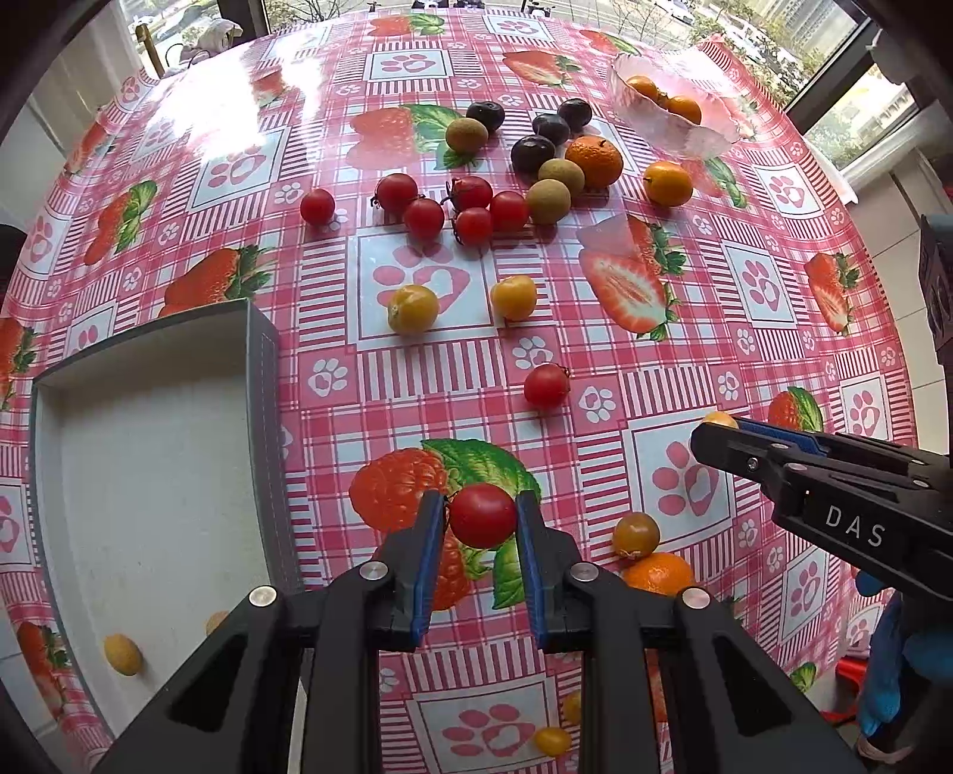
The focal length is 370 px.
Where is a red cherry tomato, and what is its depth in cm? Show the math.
Pixel: (481, 509)
Endpoints: (482, 483), (482, 548)
Size in pixels = 548 - 483 = 65 px
Real size ~ 2.1 cm
Distance = focal length * real size / size in pixels = 370 * 2.1 / 65 = 12.0 cm
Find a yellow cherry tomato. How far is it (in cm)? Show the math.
Pixel: (411, 307)
Endpoints: (413, 284), (413, 334)
Size in pixels = 334 - 284 = 50 px
Real size ~ 2.2 cm
Distance = focal length * real size / size in pixels = 370 * 2.2 / 50 = 16.3 cm
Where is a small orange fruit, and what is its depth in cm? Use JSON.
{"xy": [597, 157], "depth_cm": 17.6}
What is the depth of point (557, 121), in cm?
18.8
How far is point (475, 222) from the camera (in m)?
0.169
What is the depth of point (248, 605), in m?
0.061
